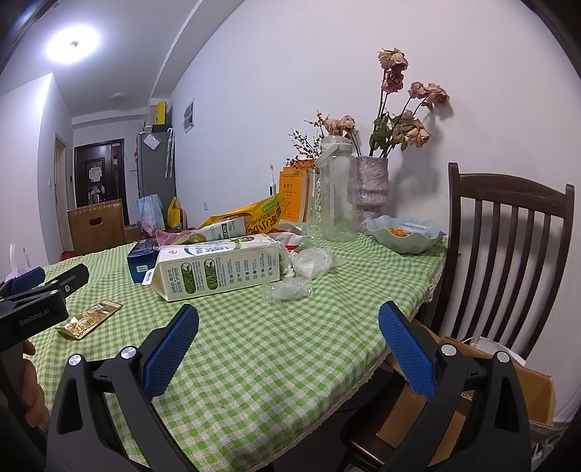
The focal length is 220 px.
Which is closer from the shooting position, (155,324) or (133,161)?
(155,324)

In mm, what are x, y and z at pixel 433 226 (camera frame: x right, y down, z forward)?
(390, -37, 519)

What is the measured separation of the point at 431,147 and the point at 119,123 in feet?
17.062

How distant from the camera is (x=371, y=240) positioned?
1.797 feet

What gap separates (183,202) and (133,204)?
2.194 m

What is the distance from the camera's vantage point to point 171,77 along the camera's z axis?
220.6 centimetres

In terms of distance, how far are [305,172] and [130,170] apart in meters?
4.481

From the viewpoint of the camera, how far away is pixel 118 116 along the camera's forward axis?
294.6 centimetres

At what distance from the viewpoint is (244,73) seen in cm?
120.4

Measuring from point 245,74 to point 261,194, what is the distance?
2.856 ft

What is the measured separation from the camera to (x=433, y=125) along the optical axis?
1.765 feet

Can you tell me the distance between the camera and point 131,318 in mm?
260

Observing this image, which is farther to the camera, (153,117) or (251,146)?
(153,117)

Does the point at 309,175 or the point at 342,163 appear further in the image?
the point at 309,175

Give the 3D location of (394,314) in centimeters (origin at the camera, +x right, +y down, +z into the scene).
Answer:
(4.9, 3.5, 9.3)

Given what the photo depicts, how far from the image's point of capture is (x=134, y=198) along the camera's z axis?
377.8 cm

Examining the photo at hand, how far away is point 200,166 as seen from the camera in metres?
1.985

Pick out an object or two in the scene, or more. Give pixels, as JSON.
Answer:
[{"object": "dark wooden chair", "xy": [512, 232]}, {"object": "cardboard box", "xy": [468, 396]}]
